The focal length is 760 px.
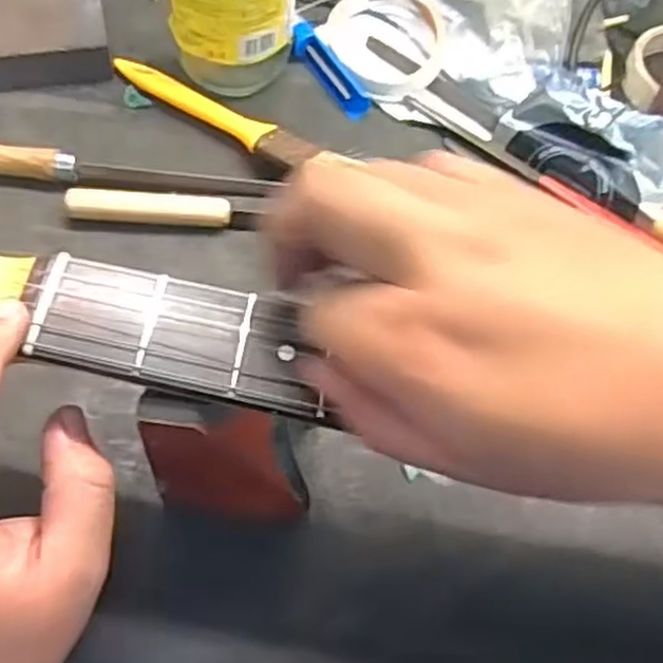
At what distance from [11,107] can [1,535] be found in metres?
0.296

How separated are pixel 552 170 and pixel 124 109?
0.859ft

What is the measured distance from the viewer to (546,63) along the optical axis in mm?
475

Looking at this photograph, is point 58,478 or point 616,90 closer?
point 58,478

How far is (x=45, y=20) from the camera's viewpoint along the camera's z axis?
46.8 centimetres

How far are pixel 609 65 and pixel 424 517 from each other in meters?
0.338

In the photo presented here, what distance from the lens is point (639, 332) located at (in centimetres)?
21.2

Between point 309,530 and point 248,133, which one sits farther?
point 248,133

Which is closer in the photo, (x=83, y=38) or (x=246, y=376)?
(x=246, y=376)

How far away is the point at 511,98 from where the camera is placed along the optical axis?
48.6 centimetres

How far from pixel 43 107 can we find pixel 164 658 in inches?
12.69

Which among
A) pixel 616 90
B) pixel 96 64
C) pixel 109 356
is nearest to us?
pixel 109 356

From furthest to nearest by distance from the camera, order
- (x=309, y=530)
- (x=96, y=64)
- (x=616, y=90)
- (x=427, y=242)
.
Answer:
(x=616, y=90), (x=96, y=64), (x=309, y=530), (x=427, y=242)

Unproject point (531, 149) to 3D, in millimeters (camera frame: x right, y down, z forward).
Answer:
(119, -109, 462)

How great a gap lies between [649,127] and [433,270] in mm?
291

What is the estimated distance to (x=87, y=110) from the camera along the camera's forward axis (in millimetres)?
459

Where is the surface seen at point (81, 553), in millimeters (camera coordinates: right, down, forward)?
(-88, 78, 264)

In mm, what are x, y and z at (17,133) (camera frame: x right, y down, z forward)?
(-186, -117, 443)

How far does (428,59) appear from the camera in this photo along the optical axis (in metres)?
0.495

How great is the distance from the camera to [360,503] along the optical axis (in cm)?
36.2

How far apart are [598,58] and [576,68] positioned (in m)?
0.028

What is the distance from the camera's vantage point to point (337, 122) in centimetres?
47.4

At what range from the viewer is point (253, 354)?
0.274 metres
